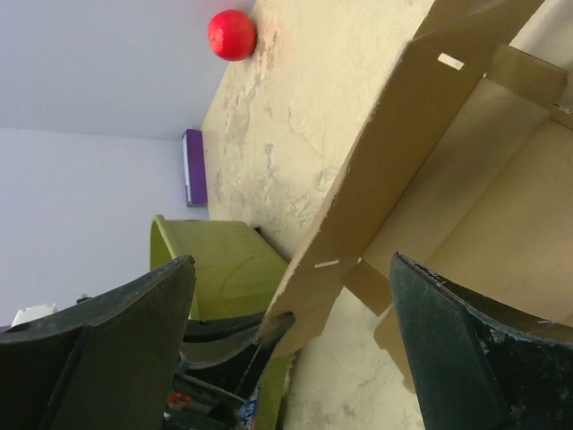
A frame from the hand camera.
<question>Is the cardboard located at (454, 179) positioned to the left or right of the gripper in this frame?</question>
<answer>It's right for the cardboard located at (454, 179).</answer>
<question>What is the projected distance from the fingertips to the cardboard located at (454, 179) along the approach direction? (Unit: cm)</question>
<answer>Looks like 11.2 cm.</answer>
